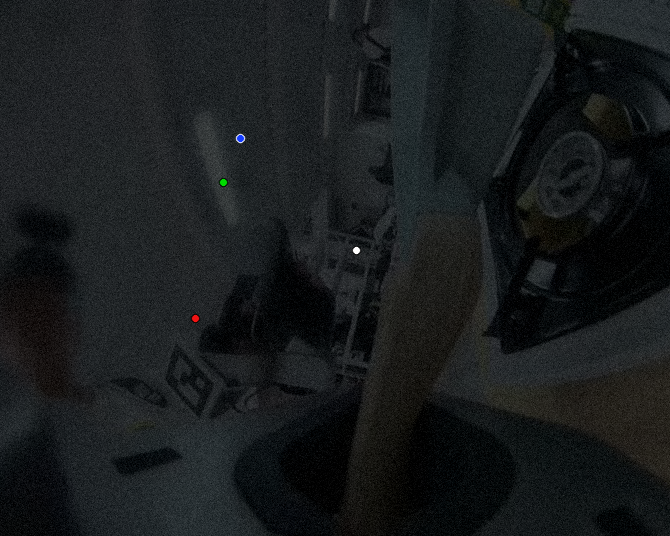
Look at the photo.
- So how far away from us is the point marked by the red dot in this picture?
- 267 cm.
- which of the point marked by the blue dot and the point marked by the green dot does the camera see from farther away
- The point marked by the blue dot.
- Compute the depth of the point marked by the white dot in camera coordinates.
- 392 cm.
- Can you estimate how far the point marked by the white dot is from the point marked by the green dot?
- 243 cm.
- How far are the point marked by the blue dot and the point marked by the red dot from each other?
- 237 cm.
